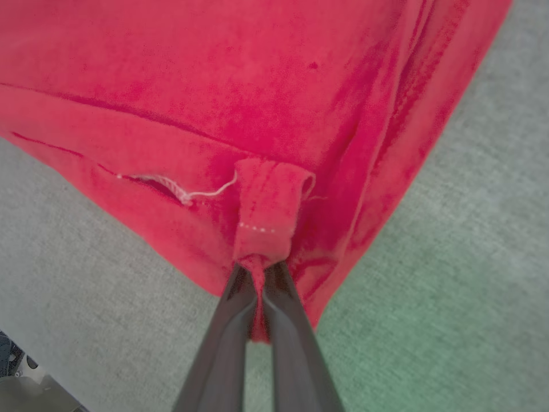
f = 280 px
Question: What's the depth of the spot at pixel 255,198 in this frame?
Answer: 85 mm or so.

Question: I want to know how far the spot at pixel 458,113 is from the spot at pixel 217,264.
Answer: My estimate is 92 mm.

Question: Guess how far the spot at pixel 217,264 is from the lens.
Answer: I'd estimate 98 mm.

